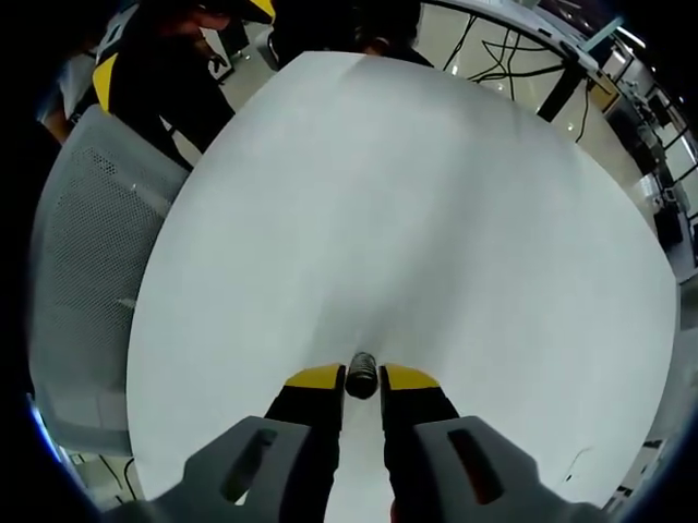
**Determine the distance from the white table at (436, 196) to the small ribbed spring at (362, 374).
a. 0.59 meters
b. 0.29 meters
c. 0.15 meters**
c. 0.15 meters

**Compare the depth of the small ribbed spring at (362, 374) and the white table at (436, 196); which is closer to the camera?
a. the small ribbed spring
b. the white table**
a. the small ribbed spring

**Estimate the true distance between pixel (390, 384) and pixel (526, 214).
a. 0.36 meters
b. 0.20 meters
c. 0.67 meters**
b. 0.20 meters

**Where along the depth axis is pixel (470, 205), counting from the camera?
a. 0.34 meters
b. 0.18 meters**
b. 0.18 meters

